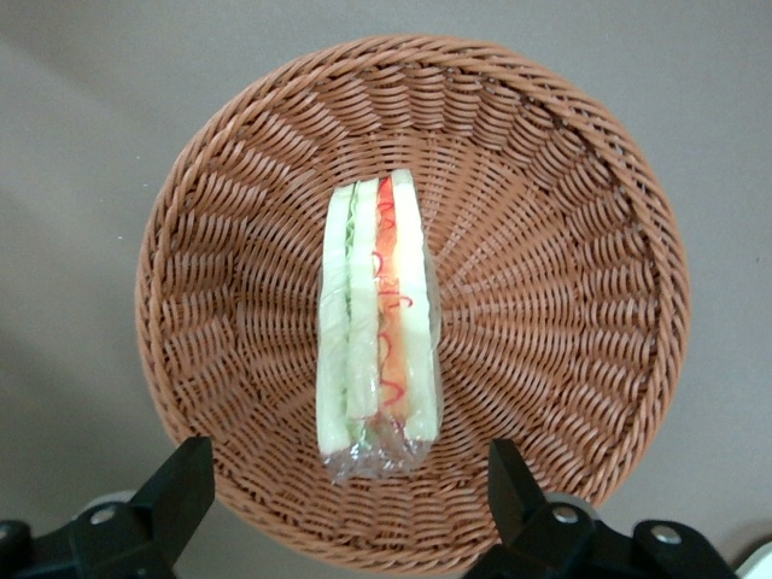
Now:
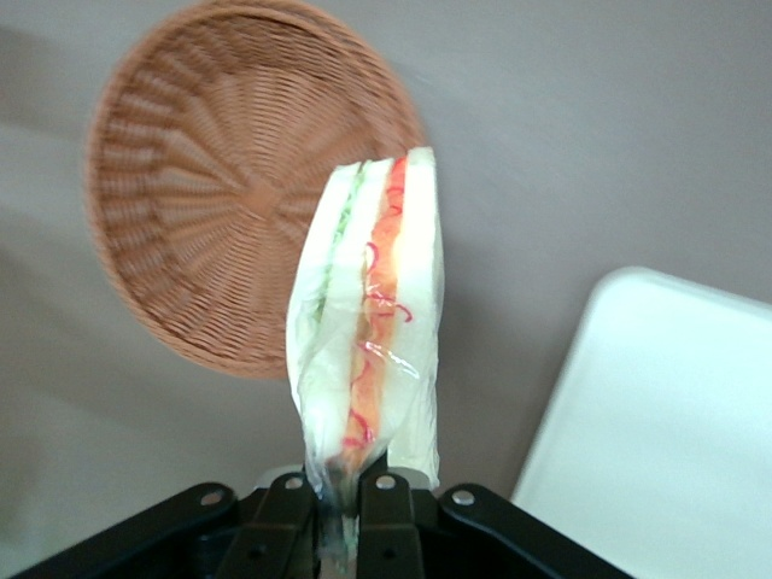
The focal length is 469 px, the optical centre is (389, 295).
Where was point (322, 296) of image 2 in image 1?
moved
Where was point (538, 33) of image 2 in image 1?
out of view
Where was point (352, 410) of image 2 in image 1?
moved
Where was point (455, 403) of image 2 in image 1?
out of view
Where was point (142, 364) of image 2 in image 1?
[128, 456]
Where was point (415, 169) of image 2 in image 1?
moved
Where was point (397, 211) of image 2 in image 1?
moved
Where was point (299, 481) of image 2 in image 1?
on the gripper
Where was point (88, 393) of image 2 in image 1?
[23, 470]
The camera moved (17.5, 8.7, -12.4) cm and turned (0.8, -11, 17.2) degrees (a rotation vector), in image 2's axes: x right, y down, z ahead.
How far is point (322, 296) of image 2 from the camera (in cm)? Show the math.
Match in image 1: it moved, so can't triangulate
Estimated depth ≈ 16.2 cm
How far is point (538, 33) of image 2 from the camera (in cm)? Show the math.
Match in image 1: out of view, so can't triangulate
Estimated depth ≈ 35.9 cm
